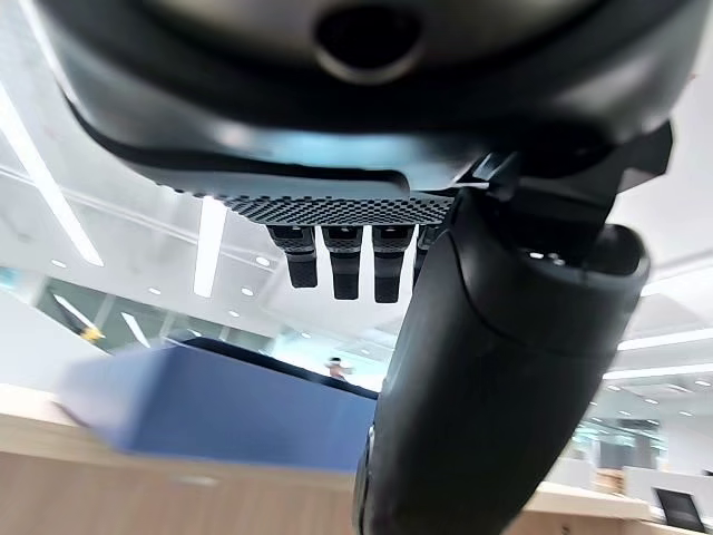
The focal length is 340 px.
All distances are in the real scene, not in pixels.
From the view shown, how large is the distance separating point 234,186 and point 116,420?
14.3 cm

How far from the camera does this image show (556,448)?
62 millimetres

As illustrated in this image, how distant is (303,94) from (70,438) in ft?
0.638

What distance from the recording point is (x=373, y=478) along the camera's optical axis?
75 millimetres

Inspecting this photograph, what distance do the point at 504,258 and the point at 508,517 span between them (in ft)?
0.179

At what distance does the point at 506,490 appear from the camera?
0.214 ft

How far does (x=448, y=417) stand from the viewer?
0.062m

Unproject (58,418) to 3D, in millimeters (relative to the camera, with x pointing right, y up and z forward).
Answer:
(-156, -68, 166)

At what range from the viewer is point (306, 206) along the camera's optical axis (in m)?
0.088

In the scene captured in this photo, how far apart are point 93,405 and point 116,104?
193mm

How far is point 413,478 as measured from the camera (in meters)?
0.066

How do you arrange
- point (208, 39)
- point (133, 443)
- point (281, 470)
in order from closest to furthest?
point (208, 39) → point (133, 443) → point (281, 470)

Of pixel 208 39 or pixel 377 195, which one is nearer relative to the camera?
pixel 208 39

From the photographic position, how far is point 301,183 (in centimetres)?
6.8

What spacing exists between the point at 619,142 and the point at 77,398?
0.904 ft

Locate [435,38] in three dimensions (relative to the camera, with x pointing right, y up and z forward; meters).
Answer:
(0.008, 0.032, 0.045)

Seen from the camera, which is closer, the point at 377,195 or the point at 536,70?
the point at 536,70

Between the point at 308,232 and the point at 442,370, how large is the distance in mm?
91

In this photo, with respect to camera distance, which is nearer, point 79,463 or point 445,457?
point 445,457

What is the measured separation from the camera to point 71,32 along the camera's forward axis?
40 mm

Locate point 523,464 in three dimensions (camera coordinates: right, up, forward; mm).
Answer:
(28, -34, 63)

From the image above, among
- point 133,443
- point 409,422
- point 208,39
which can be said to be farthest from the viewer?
point 133,443

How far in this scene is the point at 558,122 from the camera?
49mm
